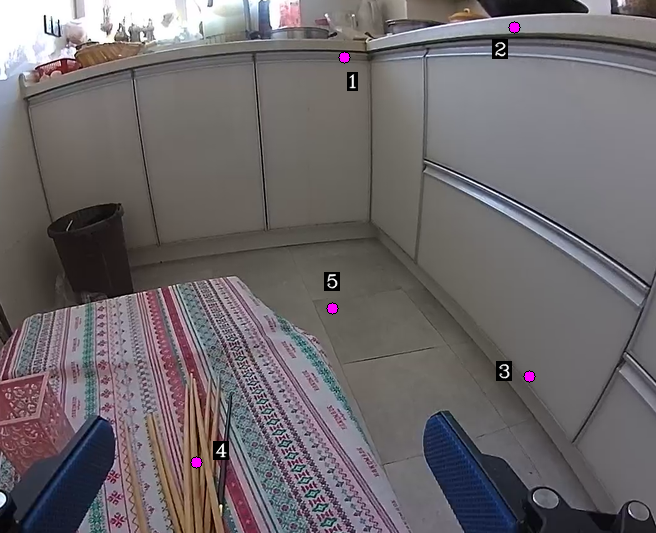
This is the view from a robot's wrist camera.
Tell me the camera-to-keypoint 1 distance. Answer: 1.202 metres from the camera.
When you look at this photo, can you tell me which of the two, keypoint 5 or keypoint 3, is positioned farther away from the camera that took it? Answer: Keypoint 5 lies farther out.
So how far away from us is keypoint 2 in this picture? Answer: It's 0.550 metres away.
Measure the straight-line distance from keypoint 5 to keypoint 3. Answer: roughly 0.588 metres
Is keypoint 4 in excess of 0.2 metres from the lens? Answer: yes
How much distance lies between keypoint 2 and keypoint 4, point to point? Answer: About 0.838 metres.
